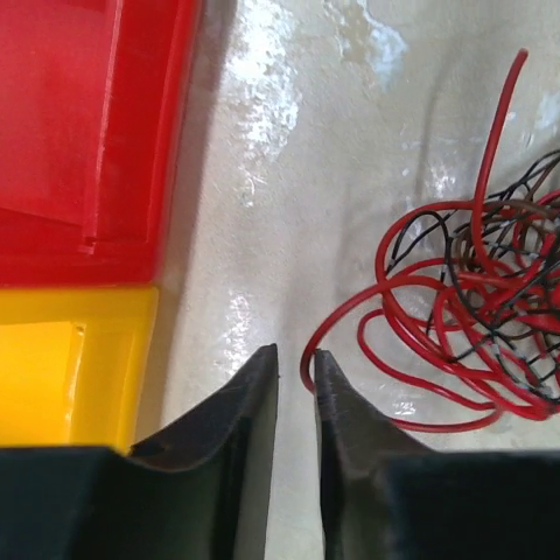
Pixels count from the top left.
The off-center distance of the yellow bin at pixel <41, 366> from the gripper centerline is 0.115 m left.
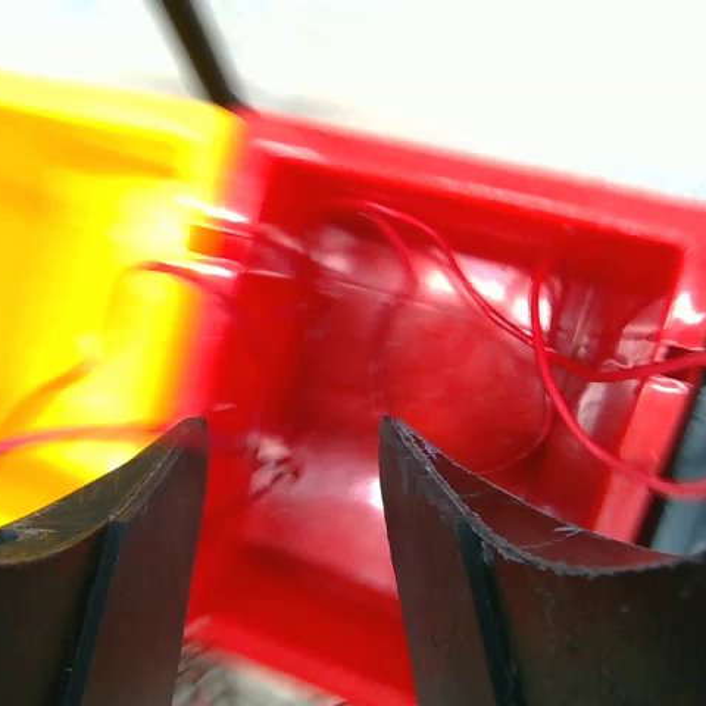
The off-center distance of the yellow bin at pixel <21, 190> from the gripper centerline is 0.109 m left.
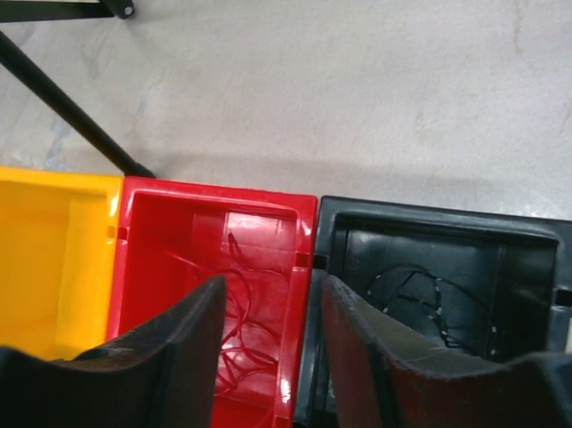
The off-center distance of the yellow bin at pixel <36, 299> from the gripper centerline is 0.197 m left.
